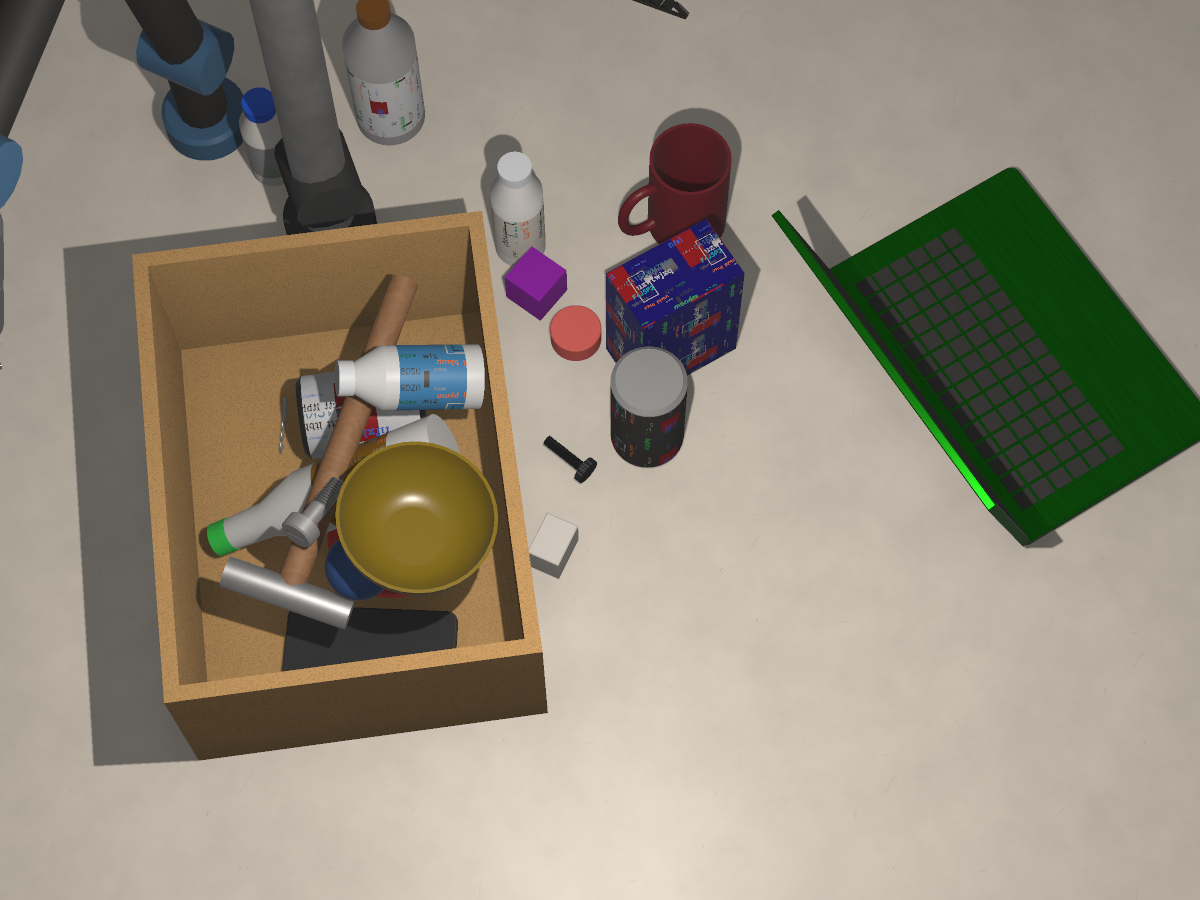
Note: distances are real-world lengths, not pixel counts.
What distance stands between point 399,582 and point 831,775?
15.93 inches

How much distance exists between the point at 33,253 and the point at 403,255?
0.388 meters

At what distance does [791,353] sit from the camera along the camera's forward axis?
2158 mm

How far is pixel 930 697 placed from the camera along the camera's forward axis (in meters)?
2.031

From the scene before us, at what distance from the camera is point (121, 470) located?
2.116m

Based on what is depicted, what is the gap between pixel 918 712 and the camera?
2.026 metres

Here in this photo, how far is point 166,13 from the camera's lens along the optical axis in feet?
6.597

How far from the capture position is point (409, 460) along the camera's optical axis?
1.957 metres

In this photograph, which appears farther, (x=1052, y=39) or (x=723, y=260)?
(x=1052, y=39)

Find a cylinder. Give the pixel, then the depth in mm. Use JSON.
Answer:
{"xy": [575, 333], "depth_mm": 2141}

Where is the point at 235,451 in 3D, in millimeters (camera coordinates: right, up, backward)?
(-327, -1, -2119)

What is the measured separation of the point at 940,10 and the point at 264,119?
669mm

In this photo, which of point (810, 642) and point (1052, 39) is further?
point (1052, 39)

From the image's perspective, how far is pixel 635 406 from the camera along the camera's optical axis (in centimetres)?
200.4

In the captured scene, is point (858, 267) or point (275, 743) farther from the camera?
point (858, 267)

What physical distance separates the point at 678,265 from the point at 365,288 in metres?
0.286

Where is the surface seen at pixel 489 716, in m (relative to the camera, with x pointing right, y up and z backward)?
(-0.094, -0.227, -2.012)

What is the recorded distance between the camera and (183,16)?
203.9 cm

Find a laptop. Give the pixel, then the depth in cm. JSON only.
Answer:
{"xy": [1014, 354], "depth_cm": 214.2}
